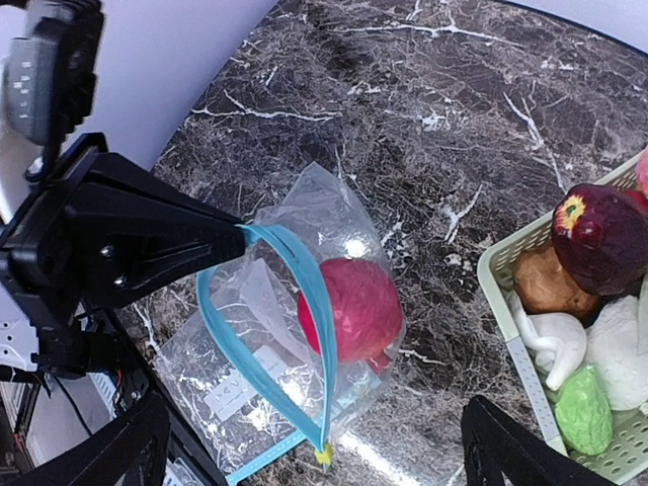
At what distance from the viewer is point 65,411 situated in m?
0.49

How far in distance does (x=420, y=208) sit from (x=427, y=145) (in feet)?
0.24

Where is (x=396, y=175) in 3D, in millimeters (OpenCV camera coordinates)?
(88, -73, 360)

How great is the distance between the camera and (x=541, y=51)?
0.32 metres

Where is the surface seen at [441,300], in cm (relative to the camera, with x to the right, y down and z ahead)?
(11.9, 5.3, 30.7)

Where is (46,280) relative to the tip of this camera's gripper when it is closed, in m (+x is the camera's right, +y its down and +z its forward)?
(-0.104, -0.038, 0.012)

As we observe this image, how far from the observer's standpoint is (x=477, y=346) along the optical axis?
0.28 metres

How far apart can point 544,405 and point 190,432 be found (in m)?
0.39

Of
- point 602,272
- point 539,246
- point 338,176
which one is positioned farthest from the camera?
point 338,176

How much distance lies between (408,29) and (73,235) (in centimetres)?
47.2

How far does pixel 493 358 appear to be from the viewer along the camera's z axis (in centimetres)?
27.3

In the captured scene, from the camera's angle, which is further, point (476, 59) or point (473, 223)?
point (476, 59)

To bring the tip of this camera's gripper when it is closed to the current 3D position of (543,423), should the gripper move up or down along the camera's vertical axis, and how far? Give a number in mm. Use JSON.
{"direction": "down", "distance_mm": 68}

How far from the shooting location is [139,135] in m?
0.53

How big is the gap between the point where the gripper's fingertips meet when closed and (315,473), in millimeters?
281

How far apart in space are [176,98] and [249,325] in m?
0.43

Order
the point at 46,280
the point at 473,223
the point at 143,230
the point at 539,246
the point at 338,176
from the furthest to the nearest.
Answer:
the point at 338,176 > the point at 473,223 > the point at 539,246 > the point at 143,230 > the point at 46,280

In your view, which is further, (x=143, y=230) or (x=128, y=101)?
(x=128, y=101)

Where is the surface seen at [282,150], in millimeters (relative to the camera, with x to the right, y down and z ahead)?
(-40, -120, 434)

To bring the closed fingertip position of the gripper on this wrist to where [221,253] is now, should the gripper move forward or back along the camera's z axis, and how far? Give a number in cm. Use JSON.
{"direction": "forward", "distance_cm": 6.1}

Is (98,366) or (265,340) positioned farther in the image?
(98,366)

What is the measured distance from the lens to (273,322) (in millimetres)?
347

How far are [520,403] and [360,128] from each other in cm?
34.1

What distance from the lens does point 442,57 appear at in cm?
37.6

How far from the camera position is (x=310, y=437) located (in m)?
0.19

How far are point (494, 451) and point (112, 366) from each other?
0.52 meters

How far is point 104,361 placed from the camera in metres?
0.42
